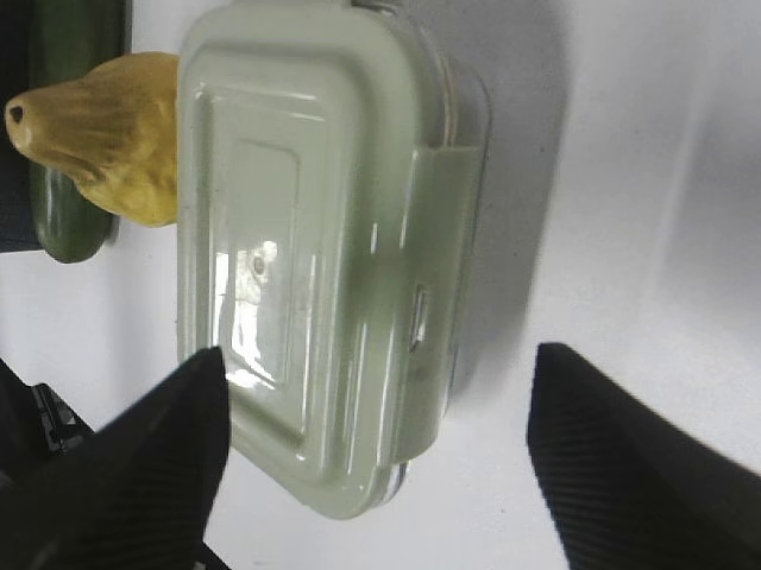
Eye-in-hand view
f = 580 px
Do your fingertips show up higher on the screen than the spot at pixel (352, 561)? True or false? true
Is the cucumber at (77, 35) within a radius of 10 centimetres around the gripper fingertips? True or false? false
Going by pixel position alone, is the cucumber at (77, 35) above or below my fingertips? above
